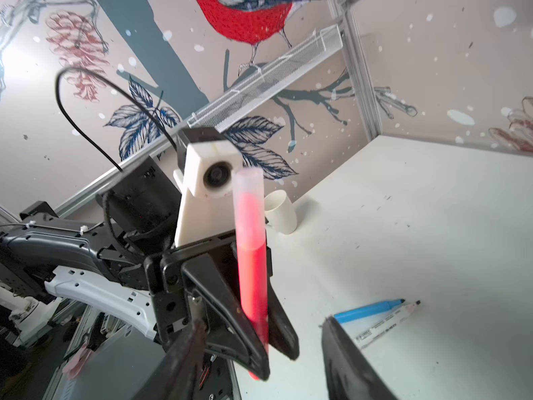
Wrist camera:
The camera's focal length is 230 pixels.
end effector tip to the blue pen @ [369, 311] distance (metres):
0.366
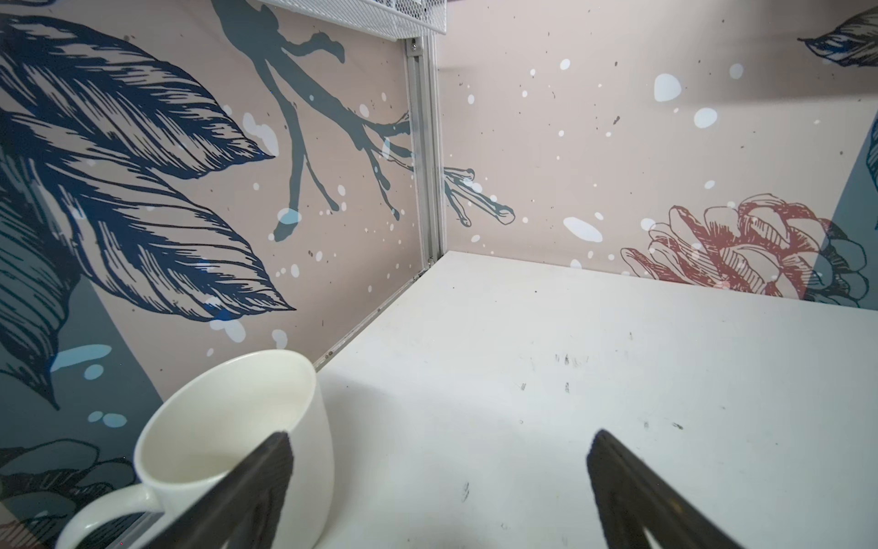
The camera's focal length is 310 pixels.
end effector tip to the white mug @ [227, 427] distance (metres):
0.162
